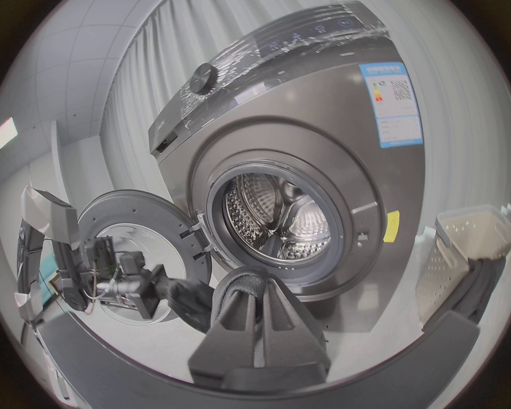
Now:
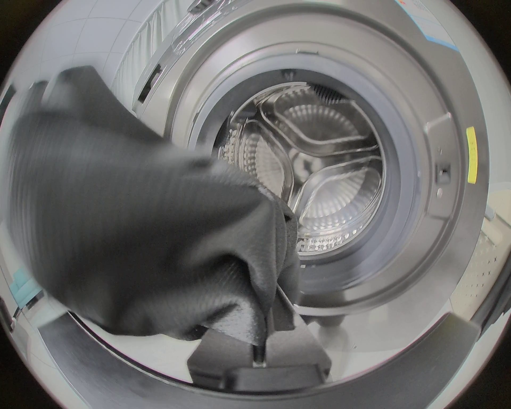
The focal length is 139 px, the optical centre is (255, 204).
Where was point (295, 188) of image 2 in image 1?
[285, 205]
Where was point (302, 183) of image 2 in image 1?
[290, 202]
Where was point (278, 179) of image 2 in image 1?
[273, 196]
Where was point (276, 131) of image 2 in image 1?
hidden
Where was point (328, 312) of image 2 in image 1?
[302, 298]
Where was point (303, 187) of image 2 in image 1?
[291, 206]
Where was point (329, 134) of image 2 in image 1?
hidden
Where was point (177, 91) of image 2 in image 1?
[193, 161]
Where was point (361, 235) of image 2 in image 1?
[322, 252]
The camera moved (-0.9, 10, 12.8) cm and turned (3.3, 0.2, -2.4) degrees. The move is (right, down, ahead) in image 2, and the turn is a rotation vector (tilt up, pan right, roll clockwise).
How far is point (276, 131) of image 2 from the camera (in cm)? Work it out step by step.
Same point in image 1: hidden, so can't triangulate
Estimated depth ≈ 40.7 cm
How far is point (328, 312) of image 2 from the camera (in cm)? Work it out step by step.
Same point in image 1: (302, 298)
Lens distortion: too large to triangulate
Estimated depth ≈ 18.6 cm
